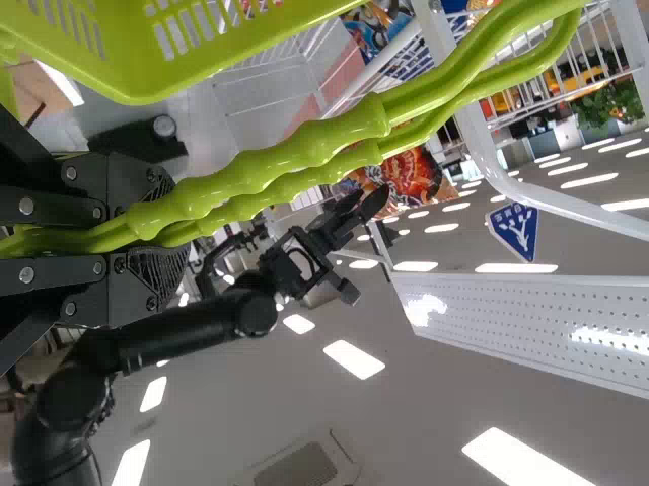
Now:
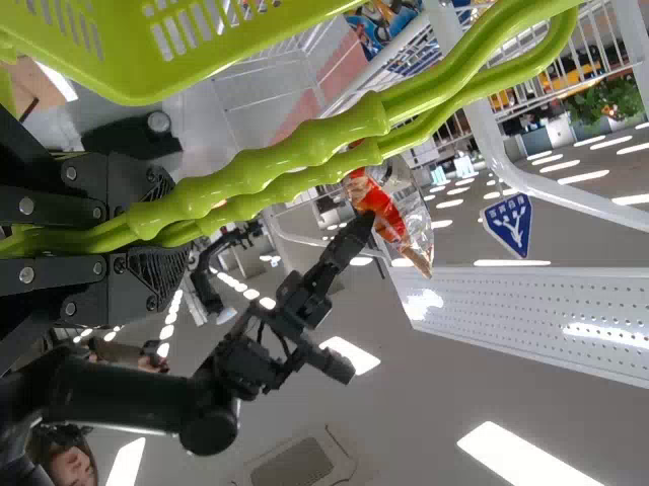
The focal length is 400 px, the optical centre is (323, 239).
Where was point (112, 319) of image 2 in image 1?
on the gripper
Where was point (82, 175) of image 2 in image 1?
on the gripper
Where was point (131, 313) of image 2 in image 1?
on the gripper
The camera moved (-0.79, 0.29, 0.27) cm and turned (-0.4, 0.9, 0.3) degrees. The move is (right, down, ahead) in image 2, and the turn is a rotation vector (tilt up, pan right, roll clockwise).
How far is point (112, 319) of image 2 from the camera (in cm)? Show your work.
Same point in image 1: it moves with the camera, so can't triangulate
Depth by eye ≈ 15.3 cm
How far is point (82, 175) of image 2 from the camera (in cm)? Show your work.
Same point in image 1: it moves with the camera, so can't triangulate
Depth by eye ≈ 14.0 cm
